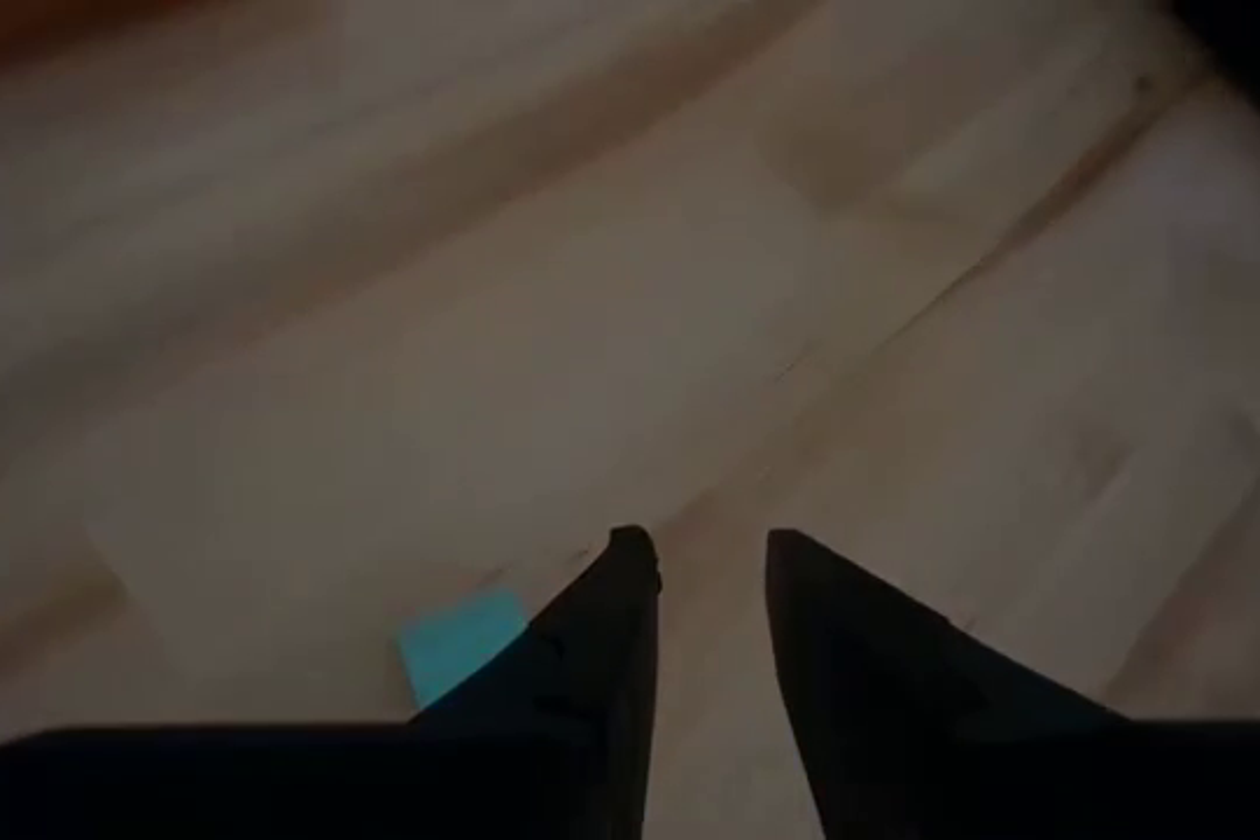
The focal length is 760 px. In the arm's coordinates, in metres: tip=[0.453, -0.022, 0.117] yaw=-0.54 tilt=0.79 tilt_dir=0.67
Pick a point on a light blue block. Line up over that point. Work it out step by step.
Light blue block: at (449, 642)
Going straight down, the gripper lands at: (553, 637)
Gap right in the picture ≈ -0.028 m
Gap up in the picture ≈ -0.003 m
Picture right, in the arm's axes = (cos(yaw), sin(yaw)) = (cos(-0.54), sin(-0.54)) = (0.858, -0.514)
Picture up, in the arm's axes = (-sin(yaw), cos(yaw)) = (0.514, 0.858)
Move = gap right * picture right + gap up * picture up = -0.028 * (0.858, -0.514) + (-0.003) * (0.514, 0.858) = (-0.026, 0.012) m
Goal = tip + move = (0.453, -0.022) + (-0.026, 0.012) = (0.427, -0.010) m
Length of the move = sqrt((-0.026)^2 + 0.012^2) = 0.029 m
Lined up before moving (within 0.02 m)? 0.029 >= 0.02, so no
